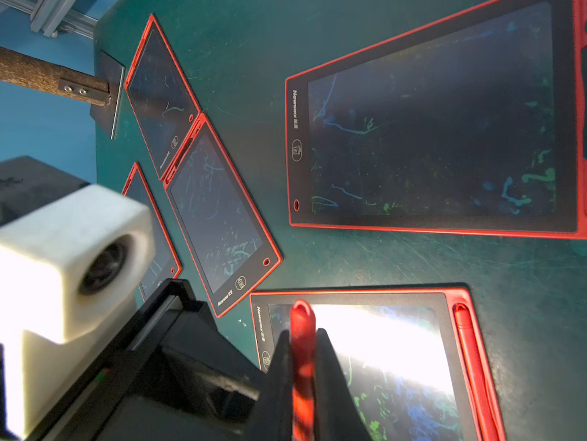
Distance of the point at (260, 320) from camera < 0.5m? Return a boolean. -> true
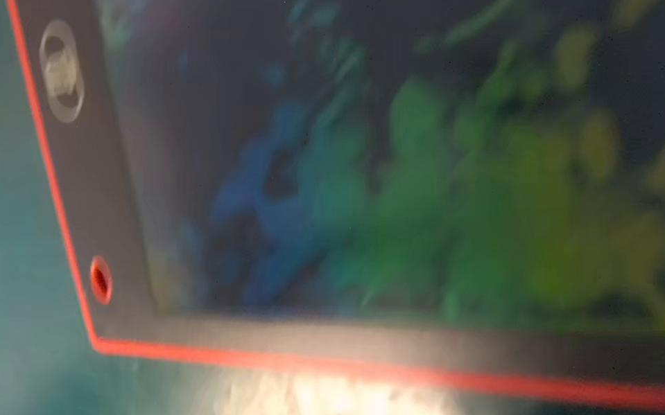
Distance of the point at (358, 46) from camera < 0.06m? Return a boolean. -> false
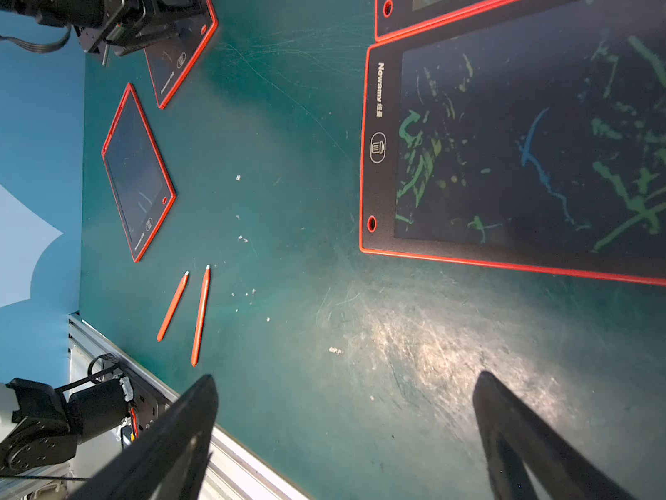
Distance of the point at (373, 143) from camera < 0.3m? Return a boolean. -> true
